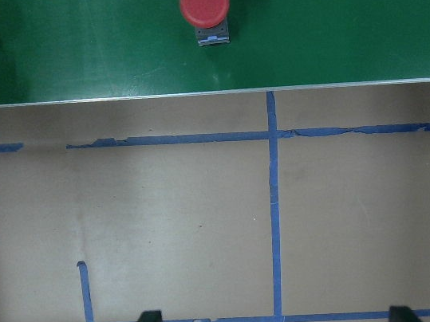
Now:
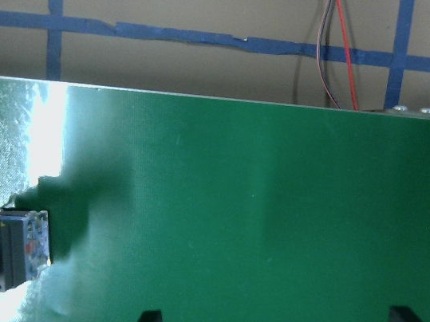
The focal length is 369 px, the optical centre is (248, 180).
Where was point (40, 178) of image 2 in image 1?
out of view
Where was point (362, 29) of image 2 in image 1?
out of view
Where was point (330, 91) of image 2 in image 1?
out of view
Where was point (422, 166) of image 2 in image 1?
out of view
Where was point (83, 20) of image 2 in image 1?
out of view
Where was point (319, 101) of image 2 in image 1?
out of view
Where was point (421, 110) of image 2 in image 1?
out of view
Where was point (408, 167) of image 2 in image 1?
out of view
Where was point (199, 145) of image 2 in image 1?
out of view
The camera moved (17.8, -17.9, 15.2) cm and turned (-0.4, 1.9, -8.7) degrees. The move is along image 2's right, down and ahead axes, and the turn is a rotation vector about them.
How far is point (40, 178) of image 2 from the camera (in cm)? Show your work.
In image 1: out of view, so can't triangulate
Depth by eye ≈ 19.7 cm
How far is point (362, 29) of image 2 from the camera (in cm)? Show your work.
In image 1: out of view, so can't triangulate
Depth by eye ≈ 25.0 cm
